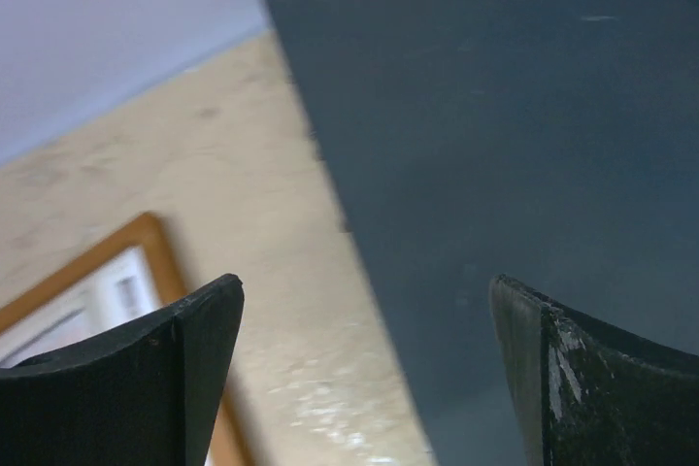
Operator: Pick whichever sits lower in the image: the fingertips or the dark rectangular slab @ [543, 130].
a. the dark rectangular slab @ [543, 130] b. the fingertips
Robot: b.
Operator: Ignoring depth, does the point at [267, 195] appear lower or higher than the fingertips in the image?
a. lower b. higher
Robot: b.
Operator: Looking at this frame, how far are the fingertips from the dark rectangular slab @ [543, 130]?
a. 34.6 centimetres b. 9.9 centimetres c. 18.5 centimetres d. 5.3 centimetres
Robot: c.
